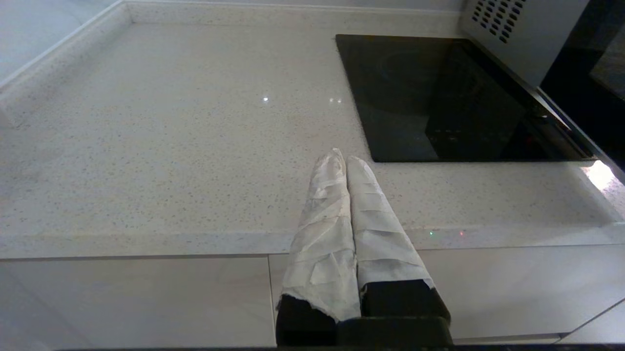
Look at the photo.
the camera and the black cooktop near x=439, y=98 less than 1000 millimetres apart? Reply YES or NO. YES
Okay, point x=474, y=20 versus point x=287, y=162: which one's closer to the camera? point x=287, y=162
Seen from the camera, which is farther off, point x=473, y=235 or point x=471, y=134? point x=471, y=134
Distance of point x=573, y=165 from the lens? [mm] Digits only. 410
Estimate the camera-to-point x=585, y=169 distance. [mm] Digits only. 406
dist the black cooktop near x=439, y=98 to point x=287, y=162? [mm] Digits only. 294
